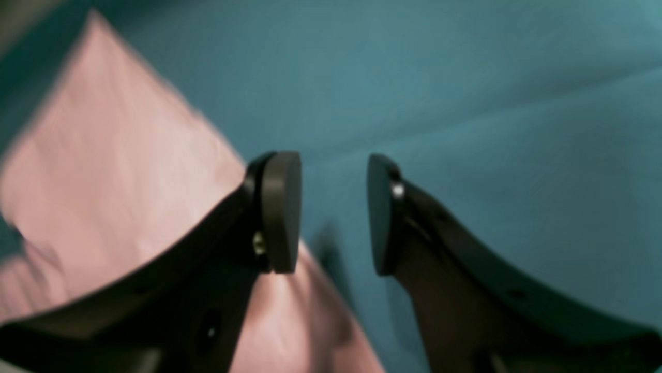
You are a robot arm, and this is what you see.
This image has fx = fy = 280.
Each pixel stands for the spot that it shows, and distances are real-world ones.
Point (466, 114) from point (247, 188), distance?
12.4 centimetres

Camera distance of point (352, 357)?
14.5 centimetres

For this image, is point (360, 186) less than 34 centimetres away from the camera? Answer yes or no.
yes

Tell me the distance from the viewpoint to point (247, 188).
8.6 centimetres

